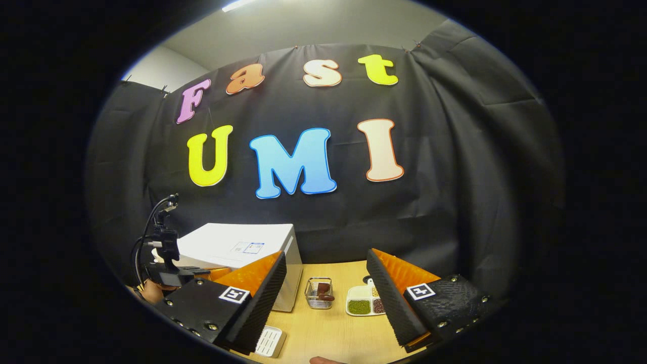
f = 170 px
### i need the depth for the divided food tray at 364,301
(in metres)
The divided food tray at 364,301 sits about 0.366 metres away.

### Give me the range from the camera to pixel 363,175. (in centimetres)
Its depth is about 67.0 centimetres.

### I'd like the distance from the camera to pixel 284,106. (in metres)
Estimated at 0.642 metres.

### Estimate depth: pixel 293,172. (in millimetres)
674 millimetres, roughly.

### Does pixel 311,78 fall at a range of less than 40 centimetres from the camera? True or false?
False.

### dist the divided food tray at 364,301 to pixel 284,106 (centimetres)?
Approximately 91.2 centimetres.

